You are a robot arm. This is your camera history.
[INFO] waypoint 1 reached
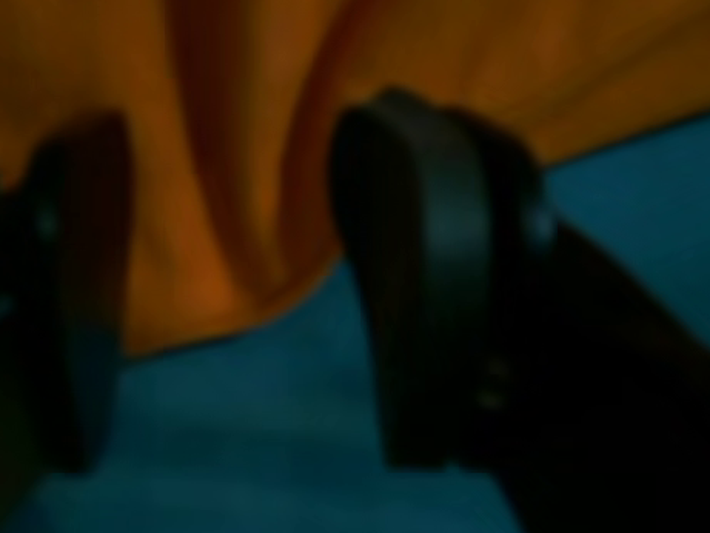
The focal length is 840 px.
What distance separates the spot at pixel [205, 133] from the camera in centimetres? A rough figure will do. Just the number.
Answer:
16
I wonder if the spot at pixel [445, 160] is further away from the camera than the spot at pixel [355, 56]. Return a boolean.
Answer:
False
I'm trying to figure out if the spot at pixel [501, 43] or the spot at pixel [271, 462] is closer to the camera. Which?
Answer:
spot at pixel [501, 43]
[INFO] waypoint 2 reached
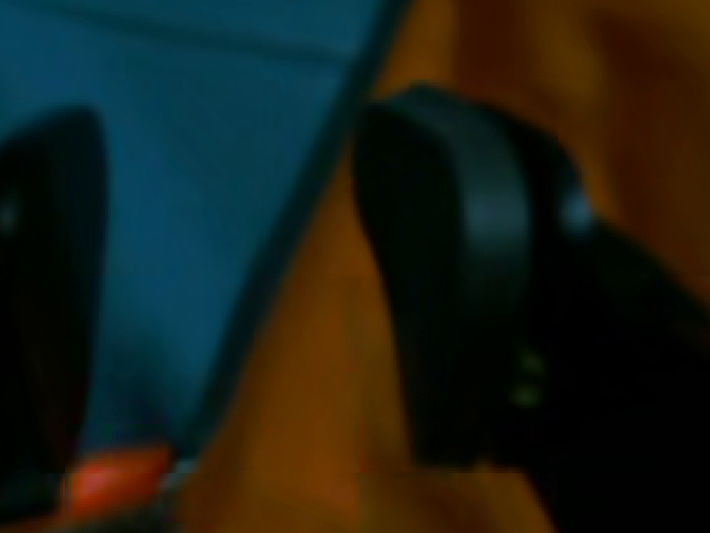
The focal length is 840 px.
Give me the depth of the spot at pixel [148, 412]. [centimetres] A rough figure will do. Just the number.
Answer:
17
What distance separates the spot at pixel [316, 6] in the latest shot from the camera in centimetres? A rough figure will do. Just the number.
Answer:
16
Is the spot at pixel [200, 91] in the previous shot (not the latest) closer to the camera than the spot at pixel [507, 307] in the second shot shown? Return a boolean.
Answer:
False
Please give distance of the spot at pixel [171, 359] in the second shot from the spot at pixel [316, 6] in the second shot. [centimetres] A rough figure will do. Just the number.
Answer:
7
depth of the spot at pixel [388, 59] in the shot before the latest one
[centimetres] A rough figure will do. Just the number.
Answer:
16
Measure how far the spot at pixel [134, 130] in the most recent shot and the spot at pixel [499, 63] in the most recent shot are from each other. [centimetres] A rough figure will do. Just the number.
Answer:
7
